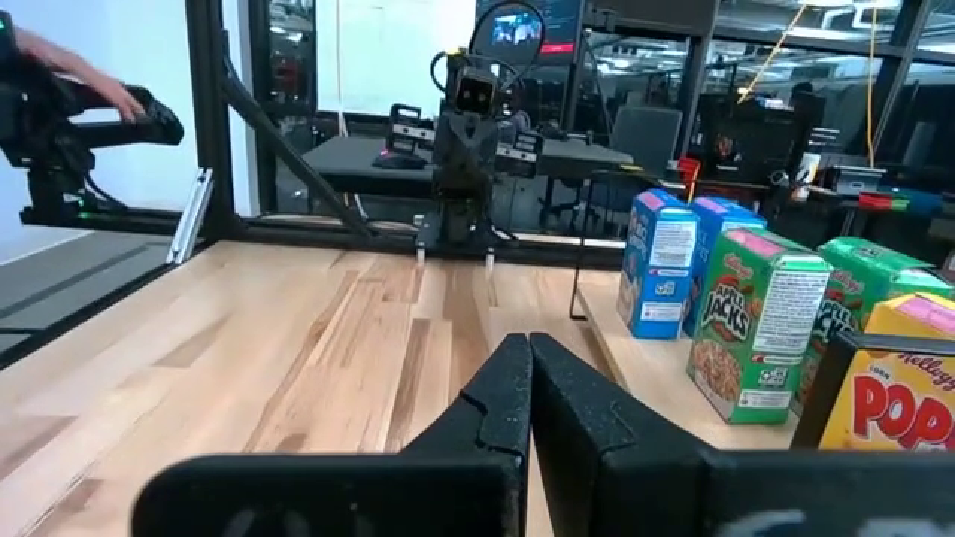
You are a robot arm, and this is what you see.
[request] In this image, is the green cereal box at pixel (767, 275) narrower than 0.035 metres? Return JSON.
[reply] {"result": false}
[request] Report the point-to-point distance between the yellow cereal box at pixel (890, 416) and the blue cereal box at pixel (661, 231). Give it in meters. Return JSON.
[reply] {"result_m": 0.218}
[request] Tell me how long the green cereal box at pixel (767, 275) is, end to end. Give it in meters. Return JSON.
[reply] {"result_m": 0.133}
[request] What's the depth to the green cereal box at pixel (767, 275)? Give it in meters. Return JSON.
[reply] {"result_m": 0.303}
